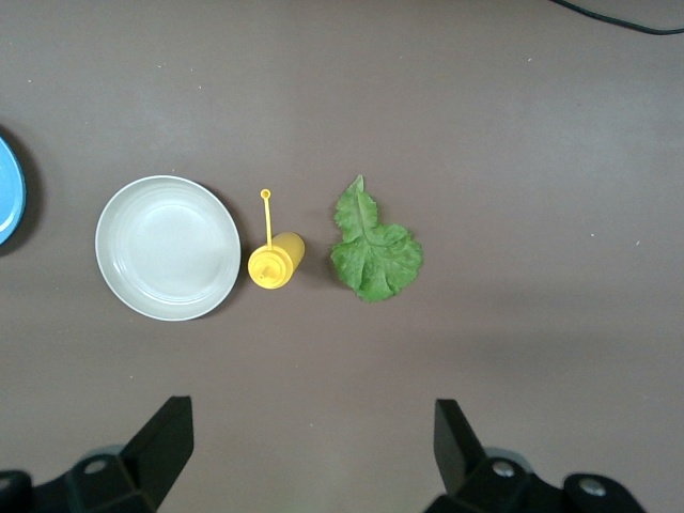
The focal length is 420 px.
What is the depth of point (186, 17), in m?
0.530
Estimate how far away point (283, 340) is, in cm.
60.3
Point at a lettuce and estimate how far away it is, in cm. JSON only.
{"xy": [378, 257], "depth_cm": 56.4}
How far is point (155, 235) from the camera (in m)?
0.573
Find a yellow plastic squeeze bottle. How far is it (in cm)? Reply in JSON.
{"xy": [271, 266], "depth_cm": 42.7}
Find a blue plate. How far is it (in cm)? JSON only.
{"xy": [13, 187], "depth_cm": 55.3}
